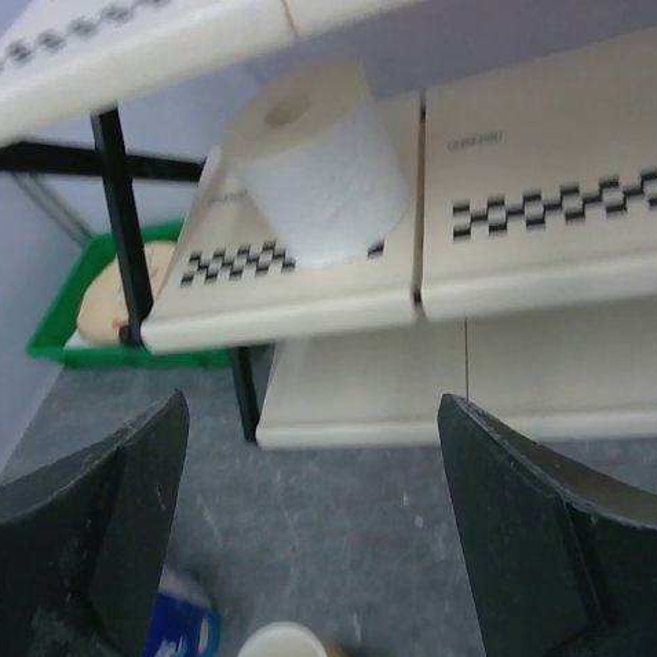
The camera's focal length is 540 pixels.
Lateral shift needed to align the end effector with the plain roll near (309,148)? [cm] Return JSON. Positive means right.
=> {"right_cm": -0.3}
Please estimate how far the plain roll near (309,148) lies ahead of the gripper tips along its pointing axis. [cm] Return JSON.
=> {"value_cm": 23.0}
